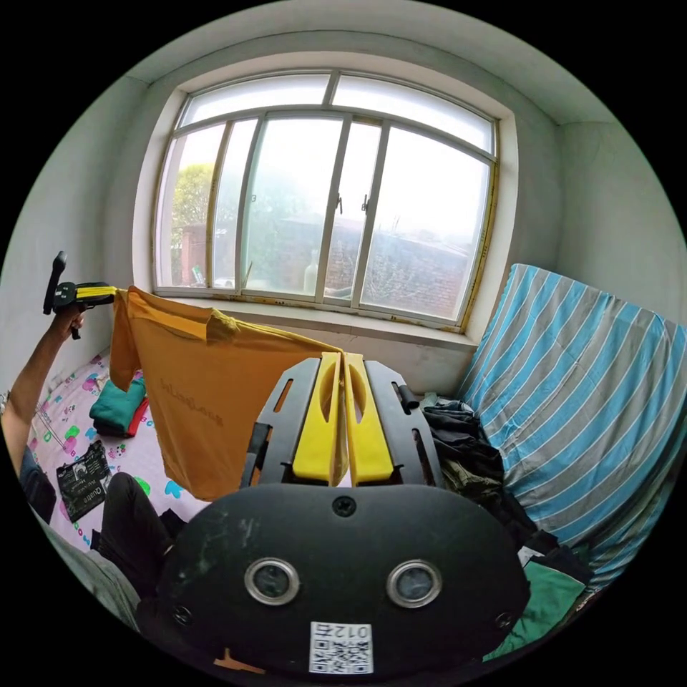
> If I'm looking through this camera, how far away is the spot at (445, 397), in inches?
63.2 in
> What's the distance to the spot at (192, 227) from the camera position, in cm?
120.0 cm
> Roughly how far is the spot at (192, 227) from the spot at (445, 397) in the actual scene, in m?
2.603 m
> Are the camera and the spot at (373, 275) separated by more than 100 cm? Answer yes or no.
Yes
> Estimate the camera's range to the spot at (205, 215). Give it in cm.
116.8 cm
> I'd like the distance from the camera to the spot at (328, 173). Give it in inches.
43.1 in
